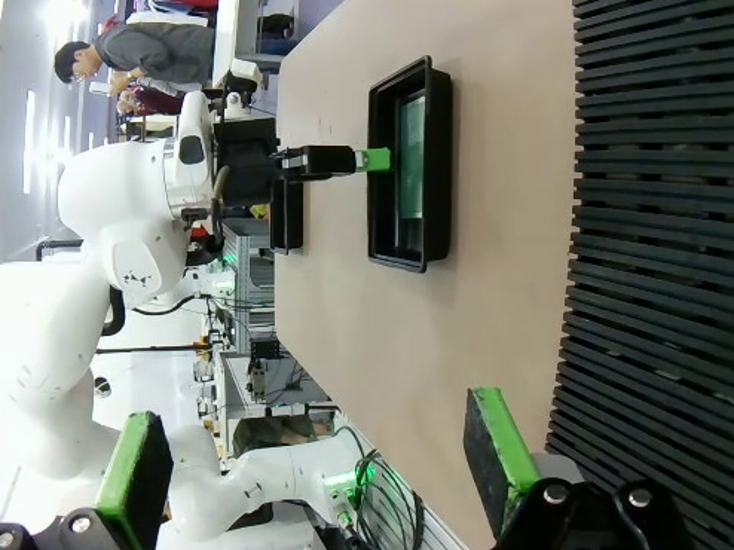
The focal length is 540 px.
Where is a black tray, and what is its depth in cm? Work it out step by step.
Location: (409, 106)
Edges: (410, 66), (410, 269)
Apparent span = 269 - 66 = 203 px
Physical span ≈ 19.0 cm
Distance = focal length * physical span / apparent span = 540 * 19.0 / 203 = 50.5 cm
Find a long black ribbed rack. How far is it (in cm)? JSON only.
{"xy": [687, 381], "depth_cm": 22.4}
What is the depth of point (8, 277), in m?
3.82
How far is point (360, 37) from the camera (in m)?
0.66
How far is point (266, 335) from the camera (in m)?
2.86
